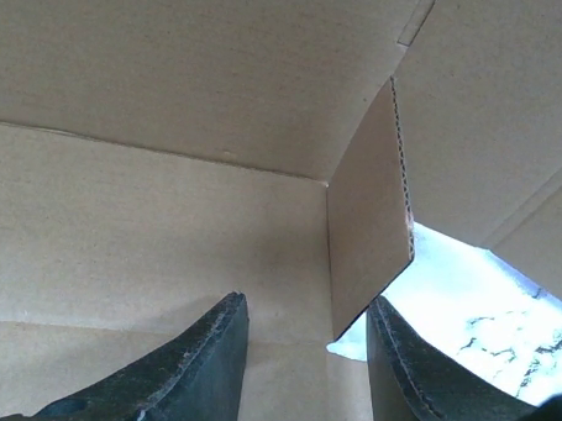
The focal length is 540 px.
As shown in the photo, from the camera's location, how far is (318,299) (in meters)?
0.17

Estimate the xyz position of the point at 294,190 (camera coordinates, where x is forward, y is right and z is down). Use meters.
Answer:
(0.182, 0.005, -0.006)

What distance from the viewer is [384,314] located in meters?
0.12

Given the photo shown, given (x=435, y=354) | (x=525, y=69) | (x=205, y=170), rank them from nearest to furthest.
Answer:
(x=435, y=354)
(x=525, y=69)
(x=205, y=170)

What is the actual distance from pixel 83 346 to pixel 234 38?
88mm

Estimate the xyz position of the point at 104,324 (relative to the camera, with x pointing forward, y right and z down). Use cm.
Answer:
(14.6, -4.7, 3.0)

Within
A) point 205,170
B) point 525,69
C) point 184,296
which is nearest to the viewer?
point 525,69

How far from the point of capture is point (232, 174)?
17.9cm

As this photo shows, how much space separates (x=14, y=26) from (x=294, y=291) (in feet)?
0.33

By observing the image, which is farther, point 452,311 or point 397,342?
point 452,311

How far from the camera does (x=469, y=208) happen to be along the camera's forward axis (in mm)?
180

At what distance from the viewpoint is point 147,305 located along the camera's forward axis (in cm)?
15.1

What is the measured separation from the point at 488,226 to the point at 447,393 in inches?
4.72

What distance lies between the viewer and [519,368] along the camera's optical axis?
0.570 ft

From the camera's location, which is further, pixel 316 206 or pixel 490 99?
pixel 316 206

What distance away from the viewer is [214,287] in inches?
6.24

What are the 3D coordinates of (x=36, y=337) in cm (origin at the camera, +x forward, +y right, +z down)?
(14.0, -6.2, 3.2)

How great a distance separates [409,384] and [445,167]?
3.92 inches

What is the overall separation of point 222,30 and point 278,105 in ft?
0.09

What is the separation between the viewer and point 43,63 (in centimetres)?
14.8

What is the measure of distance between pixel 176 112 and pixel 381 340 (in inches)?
3.61

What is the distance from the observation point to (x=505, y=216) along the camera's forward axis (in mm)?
178
